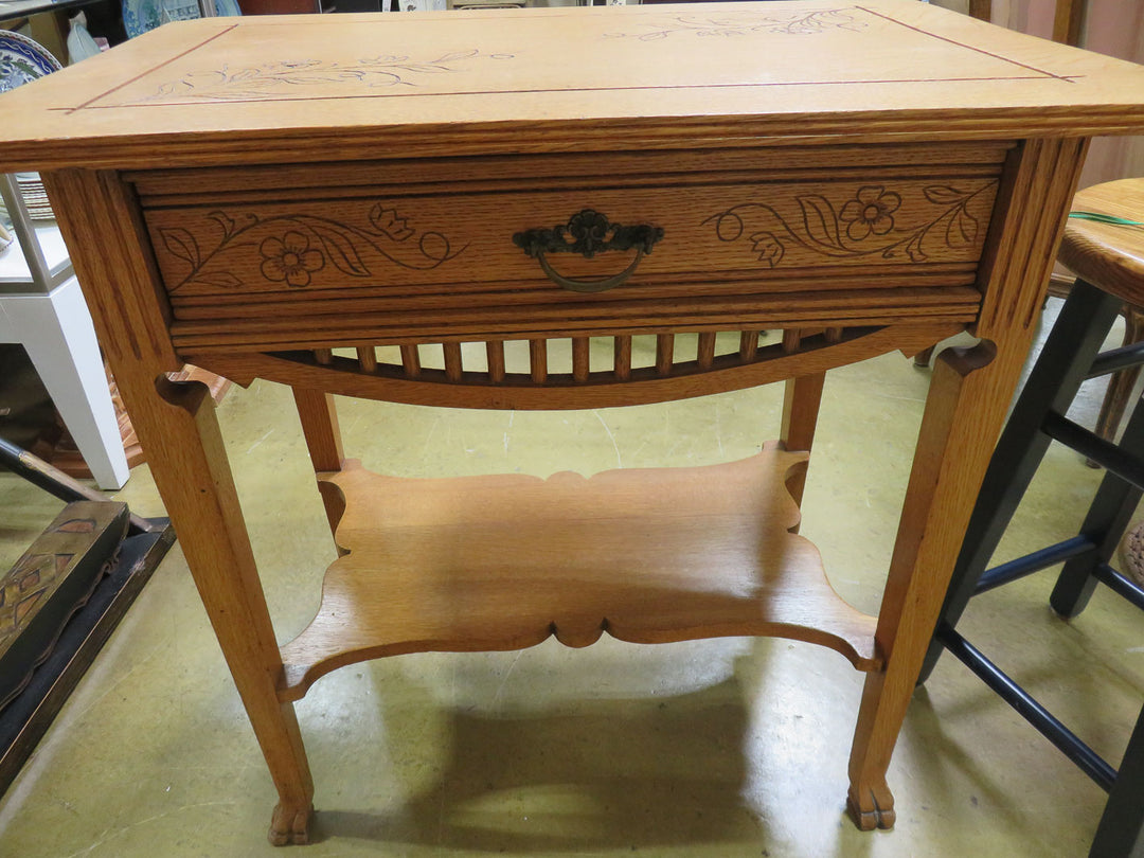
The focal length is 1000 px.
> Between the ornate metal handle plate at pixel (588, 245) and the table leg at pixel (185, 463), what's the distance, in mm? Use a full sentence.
The actual distance between the ornate metal handle plate at pixel (588, 245) and the table leg at pixel (185, 463) is close to 358 millimetres.
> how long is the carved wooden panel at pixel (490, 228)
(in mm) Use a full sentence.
In real life, the carved wooden panel at pixel (490, 228) is about 586 millimetres long.
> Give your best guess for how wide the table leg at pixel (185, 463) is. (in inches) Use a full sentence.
The table leg at pixel (185, 463) measures 2.2 inches across.
